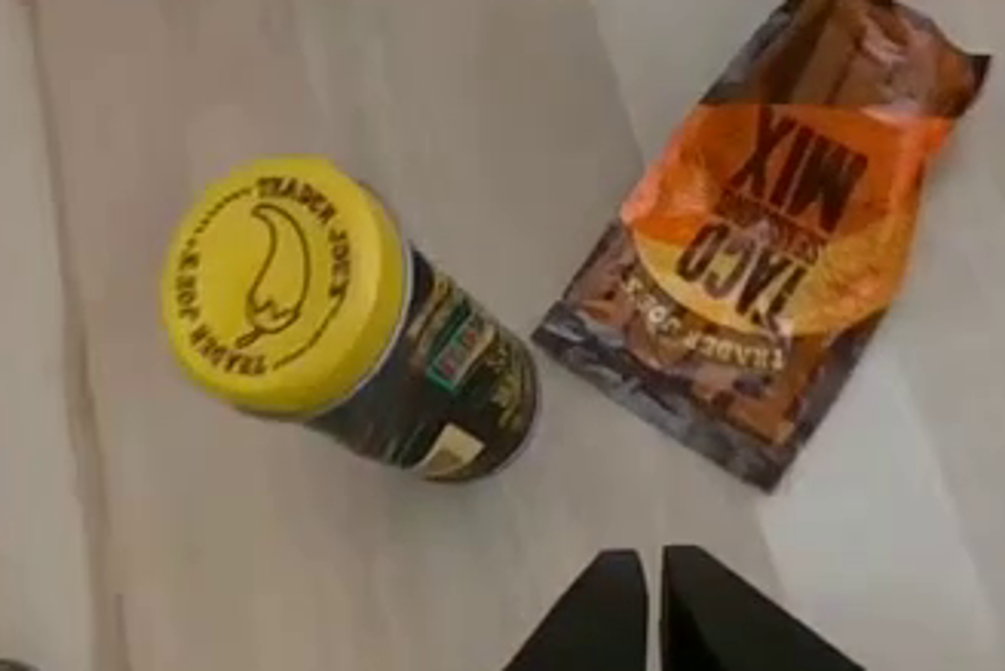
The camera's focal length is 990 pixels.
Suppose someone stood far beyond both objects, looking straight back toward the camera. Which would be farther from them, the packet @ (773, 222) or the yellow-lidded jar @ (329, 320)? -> the yellow-lidded jar
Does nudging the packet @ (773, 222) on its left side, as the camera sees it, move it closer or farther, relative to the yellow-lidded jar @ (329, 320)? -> farther
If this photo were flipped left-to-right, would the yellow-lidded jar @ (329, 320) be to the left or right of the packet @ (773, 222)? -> right
